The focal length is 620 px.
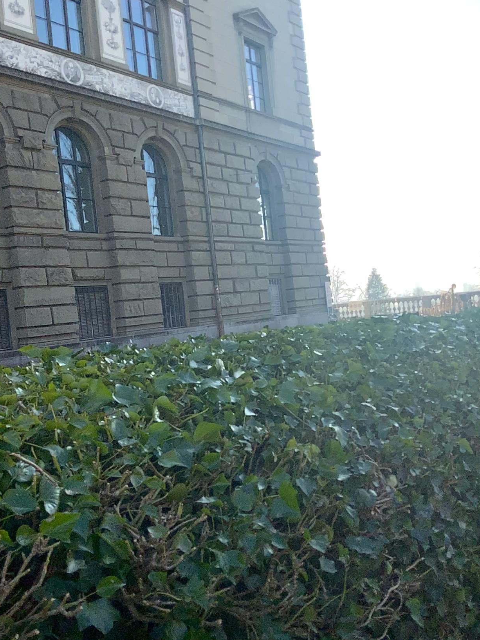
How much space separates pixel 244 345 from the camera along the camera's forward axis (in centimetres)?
205

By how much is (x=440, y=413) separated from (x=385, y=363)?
31cm

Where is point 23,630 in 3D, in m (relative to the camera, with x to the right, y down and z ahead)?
(-0.28, 0.41, 0.83)

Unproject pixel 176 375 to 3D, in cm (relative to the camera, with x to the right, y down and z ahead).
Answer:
(-15, 13, 148)

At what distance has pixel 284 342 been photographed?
219 centimetres

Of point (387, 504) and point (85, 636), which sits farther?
point (387, 504)

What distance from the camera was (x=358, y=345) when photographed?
2.47 meters

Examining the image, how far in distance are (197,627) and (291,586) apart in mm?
222

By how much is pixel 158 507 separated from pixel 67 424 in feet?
0.68

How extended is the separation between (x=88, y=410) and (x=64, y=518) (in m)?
0.28

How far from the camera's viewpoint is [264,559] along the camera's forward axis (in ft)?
3.70

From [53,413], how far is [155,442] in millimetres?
190

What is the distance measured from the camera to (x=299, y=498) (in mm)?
1359

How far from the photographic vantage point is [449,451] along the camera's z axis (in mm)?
1904

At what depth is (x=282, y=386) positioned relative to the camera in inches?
65.2

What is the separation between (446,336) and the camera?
2991mm

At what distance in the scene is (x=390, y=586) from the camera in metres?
1.44

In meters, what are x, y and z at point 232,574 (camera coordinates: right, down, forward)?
(-0.01, 0.41, 1.02)

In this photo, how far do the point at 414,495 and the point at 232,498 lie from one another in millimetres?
678
